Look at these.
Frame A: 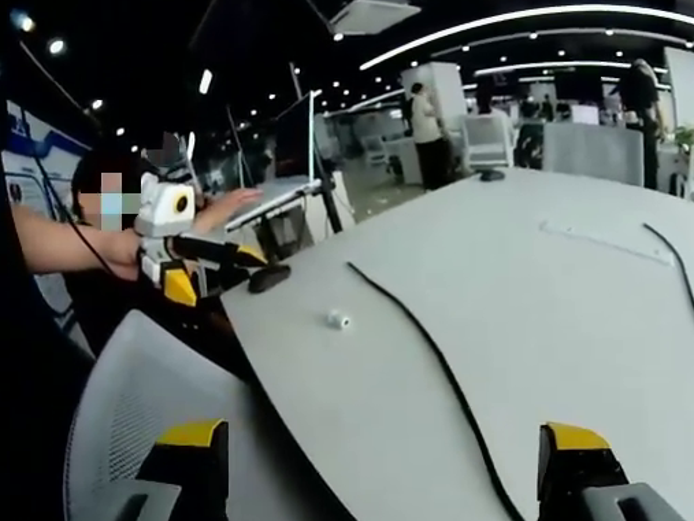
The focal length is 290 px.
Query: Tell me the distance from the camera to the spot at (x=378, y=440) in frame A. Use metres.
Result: roughly 0.222 metres
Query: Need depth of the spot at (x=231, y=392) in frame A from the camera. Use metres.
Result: roughly 0.349 metres
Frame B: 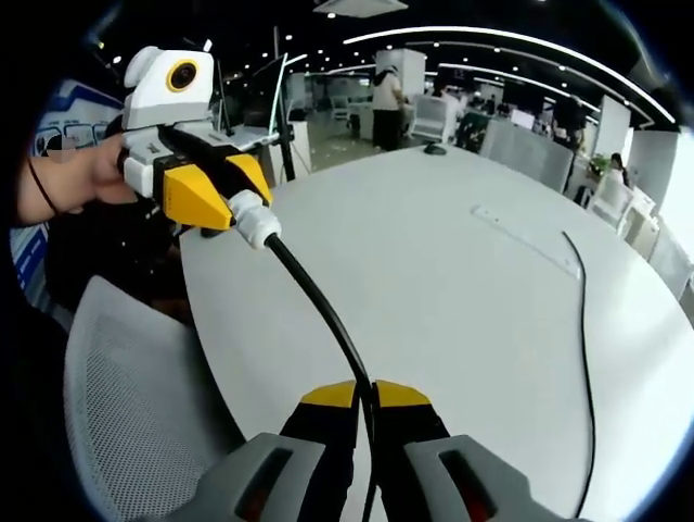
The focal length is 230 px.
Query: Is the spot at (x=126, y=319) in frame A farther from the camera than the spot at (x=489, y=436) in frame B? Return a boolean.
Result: true
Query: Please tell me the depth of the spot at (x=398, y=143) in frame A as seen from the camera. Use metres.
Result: roughly 4.208 metres
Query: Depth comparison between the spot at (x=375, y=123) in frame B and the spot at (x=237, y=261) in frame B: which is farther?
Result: the spot at (x=375, y=123) in frame B
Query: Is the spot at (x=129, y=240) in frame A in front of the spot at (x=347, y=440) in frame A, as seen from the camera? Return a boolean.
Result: false
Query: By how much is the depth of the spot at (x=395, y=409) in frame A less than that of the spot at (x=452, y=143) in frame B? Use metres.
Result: 2.065 metres
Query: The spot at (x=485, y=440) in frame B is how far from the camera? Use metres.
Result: roughly 0.161 metres
